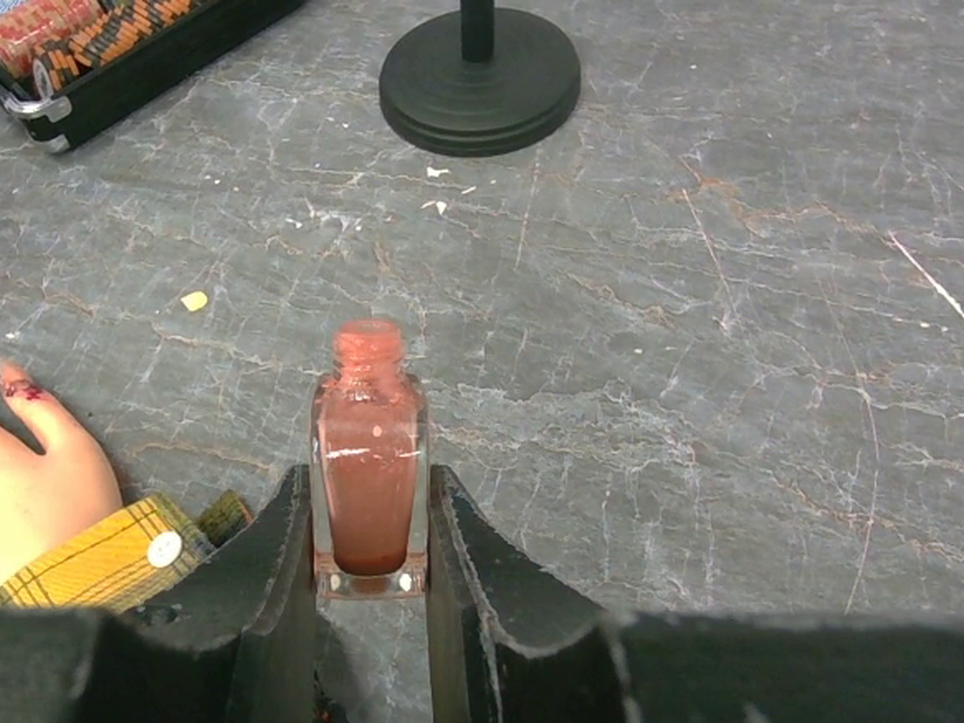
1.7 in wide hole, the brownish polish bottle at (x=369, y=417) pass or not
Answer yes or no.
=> yes
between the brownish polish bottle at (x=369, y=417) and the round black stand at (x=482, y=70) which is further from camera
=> the round black stand
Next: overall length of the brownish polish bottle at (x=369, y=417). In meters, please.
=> 0.048 m
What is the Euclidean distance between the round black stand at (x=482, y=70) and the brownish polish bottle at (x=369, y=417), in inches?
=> 12.6 in
